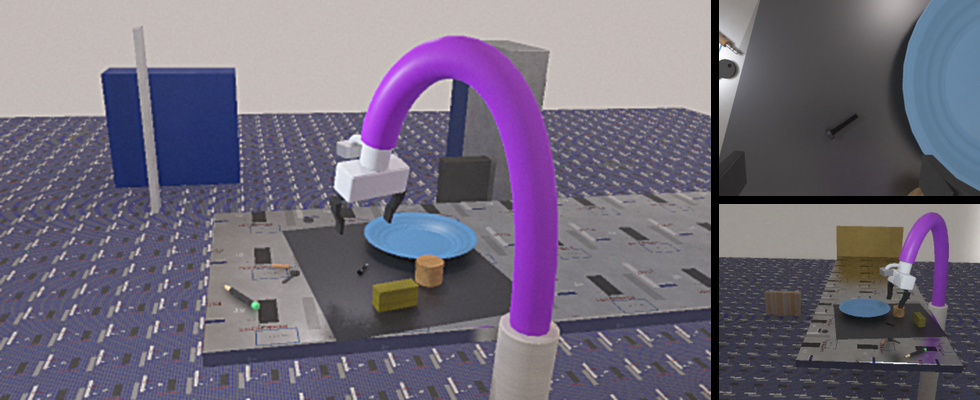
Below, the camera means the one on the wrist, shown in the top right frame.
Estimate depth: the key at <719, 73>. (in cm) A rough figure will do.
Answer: 20 centimeters
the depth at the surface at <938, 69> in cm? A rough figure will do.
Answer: 22 centimeters
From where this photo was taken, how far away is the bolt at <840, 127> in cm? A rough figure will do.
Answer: 21 centimeters
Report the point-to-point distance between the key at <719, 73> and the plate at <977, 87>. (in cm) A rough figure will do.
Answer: 26 centimeters
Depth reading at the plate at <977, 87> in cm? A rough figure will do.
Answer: 22 centimeters
